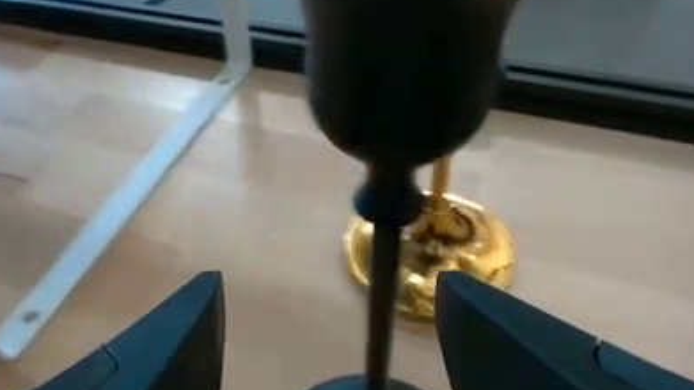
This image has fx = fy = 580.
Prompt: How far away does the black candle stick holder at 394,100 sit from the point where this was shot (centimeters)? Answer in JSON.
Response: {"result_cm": 8.1}

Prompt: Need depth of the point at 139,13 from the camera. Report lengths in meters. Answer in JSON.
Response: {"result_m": 0.365}

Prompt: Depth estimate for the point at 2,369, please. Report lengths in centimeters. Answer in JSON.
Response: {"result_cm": 20.1}

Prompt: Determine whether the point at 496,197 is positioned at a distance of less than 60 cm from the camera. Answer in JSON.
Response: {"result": true}

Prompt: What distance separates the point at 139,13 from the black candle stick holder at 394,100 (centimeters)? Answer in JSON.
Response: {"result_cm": 33.3}

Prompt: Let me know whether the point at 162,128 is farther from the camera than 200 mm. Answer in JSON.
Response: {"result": true}

